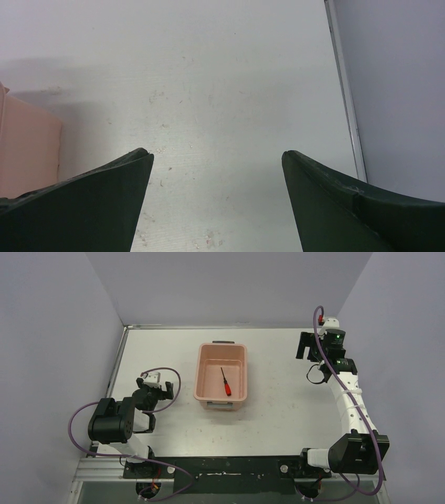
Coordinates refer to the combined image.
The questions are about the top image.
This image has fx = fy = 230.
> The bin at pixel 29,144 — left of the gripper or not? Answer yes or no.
yes
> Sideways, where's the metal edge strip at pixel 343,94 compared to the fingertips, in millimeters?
The left-right offset of the metal edge strip at pixel 343,94 with respect to the end effector is 227 mm to the right.
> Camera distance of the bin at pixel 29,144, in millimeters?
The bin at pixel 29,144 appears at a camera distance of 305 mm.
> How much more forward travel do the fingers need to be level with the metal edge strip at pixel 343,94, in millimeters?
The gripper's remaining advance to be level with the metal edge strip at pixel 343,94 is 225 mm.
